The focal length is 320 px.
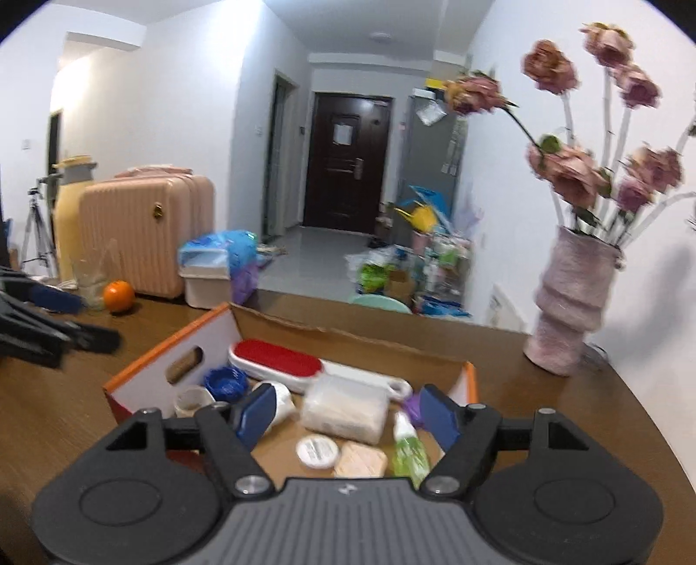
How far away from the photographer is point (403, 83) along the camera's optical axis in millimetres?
3706

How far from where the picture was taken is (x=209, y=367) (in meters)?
0.374

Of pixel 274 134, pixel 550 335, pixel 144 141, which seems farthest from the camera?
pixel 274 134

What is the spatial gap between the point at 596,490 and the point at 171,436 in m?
0.108

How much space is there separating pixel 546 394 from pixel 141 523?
516 mm

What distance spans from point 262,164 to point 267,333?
10.767 ft

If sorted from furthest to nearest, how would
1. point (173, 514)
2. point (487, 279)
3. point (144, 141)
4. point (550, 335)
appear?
point (144, 141)
point (487, 279)
point (550, 335)
point (173, 514)

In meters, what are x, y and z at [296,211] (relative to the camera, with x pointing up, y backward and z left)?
(1.534, -4.654, 0.797)

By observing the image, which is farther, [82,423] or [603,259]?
[603,259]

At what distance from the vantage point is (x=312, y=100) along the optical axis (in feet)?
13.194

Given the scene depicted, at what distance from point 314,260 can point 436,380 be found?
3200mm

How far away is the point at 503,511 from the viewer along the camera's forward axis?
0.045m

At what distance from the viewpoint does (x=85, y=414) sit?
0.901 ft

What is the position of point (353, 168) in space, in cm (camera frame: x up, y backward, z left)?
(212.2, -438.4, -5.1)

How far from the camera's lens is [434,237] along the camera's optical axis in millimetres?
2039

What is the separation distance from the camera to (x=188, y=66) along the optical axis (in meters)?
2.033

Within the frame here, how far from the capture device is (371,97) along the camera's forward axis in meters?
3.888

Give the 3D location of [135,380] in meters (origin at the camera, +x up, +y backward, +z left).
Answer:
(-0.066, -0.267, 0.214)

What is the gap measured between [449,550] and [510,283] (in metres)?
1.403

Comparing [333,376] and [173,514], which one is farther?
[333,376]

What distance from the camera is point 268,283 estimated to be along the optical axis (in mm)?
2755

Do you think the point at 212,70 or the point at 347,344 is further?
the point at 212,70

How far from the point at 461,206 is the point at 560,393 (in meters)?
2.266
